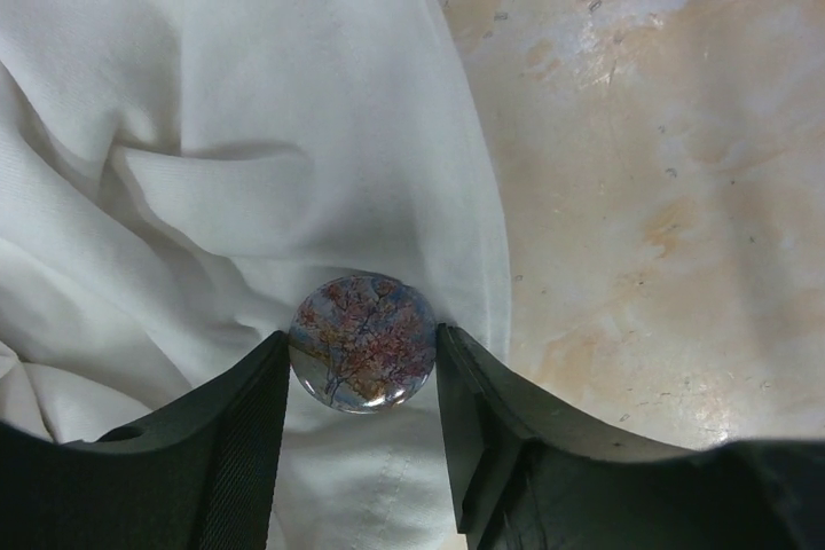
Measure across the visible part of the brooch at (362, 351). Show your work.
True size: about 4.1 cm
Endpoints: (362, 274), (362, 413)
Size in the image = 413 - 274 = 139 px
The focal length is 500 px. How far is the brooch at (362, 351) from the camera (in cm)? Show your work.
Distance from the camera = focal length * true size / size in the image = 500 * 4.1 / 139 = 14.7 cm
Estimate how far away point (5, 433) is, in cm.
3.5
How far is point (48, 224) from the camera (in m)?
0.12
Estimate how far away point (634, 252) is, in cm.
13.8
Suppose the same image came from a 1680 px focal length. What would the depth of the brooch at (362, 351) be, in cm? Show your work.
Distance from the camera = focal length * true size / size in the image = 1680 * 4.1 / 139 = 49.6 cm
